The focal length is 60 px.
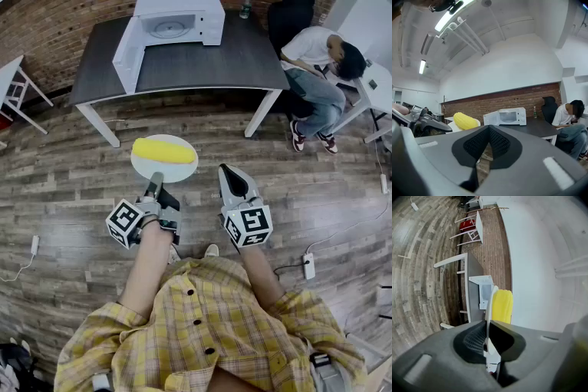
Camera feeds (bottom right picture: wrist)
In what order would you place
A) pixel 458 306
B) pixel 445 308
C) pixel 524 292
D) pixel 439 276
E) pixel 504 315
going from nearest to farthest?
1. pixel 504 315
2. pixel 439 276
3. pixel 445 308
4. pixel 524 292
5. pixel 458 306

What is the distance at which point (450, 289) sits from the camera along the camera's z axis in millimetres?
1184

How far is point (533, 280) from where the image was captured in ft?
3.787

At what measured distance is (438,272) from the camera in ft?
2.790

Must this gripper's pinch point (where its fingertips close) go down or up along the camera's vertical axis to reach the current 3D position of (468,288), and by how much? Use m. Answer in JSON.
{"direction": "up", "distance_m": 0.112}

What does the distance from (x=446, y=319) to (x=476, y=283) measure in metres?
1.082

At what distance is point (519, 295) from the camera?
1235 mm

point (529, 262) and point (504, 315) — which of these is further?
point (529, 262)

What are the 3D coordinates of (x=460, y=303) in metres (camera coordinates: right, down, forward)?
(-0.856, 0.277, 1.566)

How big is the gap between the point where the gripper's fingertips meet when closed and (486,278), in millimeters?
512

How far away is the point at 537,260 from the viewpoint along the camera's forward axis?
1.076 metres

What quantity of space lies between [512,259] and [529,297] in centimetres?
95.4

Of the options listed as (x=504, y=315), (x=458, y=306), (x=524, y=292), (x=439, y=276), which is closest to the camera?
(x=504, y=315)

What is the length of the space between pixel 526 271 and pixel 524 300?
0.672 metres

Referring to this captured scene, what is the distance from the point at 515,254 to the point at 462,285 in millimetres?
1585

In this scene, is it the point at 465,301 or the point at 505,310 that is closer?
the point at 505,310

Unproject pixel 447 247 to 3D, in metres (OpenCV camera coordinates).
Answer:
(-0.979, -1.081, 0.919)

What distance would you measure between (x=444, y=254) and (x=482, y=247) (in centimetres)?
97.2

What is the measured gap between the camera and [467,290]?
637 mm

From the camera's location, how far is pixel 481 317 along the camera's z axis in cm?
110.6

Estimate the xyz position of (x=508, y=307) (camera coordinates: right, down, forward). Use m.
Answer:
(0.045, 0.033, 0.138)

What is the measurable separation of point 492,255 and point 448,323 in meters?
1.987

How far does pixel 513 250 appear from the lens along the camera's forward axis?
112.0cm

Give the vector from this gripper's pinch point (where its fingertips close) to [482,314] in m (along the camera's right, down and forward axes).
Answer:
(-0.157, 0.404, 1.102)

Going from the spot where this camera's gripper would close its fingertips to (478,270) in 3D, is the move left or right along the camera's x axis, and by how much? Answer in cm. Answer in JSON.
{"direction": "left", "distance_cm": 20.3}

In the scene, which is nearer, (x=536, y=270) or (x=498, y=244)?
(x=536, y=270)

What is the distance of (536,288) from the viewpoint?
1.167 meters
